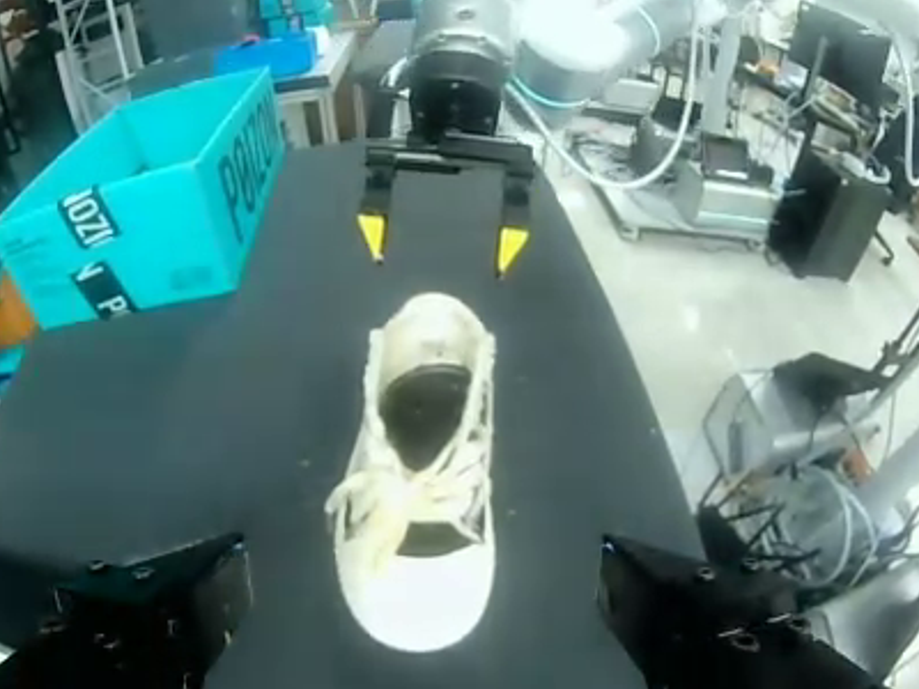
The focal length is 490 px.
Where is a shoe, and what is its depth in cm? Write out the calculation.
Pixel: (419, 474)
Edges: (345, 473), (490, 473)
Size in the image = 490 - 345 = 145 px
Actual size: about 8.0 cm
Distance from the camera = focal length * actual size / size in the image = 490 * 8.0 / 145 = 27.0 cm
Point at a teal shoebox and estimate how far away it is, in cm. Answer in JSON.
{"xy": [143, 210], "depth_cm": 39.0}
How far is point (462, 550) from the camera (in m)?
0.251
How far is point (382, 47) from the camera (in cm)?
137.6
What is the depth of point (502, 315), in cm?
45.1
